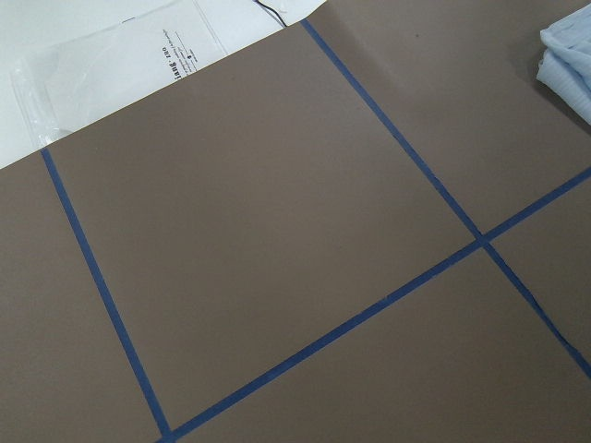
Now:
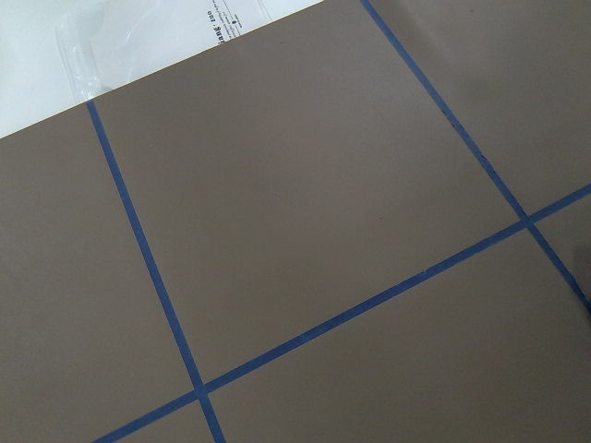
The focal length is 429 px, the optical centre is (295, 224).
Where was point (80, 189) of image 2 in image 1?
[37, 238]
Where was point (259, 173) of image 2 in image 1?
[217, 209]
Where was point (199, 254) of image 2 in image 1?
[160, 296]
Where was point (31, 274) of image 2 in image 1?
out of view
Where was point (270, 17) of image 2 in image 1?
[224, 51]
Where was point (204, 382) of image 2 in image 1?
[172, 429]
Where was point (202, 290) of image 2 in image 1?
[165, 333]
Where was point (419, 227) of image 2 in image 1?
[378, 253]
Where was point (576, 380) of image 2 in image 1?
[540, 395]
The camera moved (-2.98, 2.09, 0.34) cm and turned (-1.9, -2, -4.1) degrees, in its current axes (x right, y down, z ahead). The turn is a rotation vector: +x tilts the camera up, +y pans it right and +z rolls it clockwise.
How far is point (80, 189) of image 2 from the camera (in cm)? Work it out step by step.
In image 1: (37, 238)
Lens distortion: small
With the camera's turn undone = (37, 238) rotated by (1.9, 2, 4.1) degrees = (57, 206)
Disparity in x = 57 - 80 = -23 px
Pixels from centre = 57 - 295 = -238 px
Depth = (focal length * move right - pixels from centre * move ahead) / disparity = (429 * (-2.98) - (-238) * 0.34) / (-23) = (-1278.42 - (-80.92)) / (-23) = -1197.5 / (-23) = 52.1 cm
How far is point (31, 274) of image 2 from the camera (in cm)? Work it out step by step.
In image 1: out of view, so can't triangulate
Depth by eye ≈ 49.0 cm
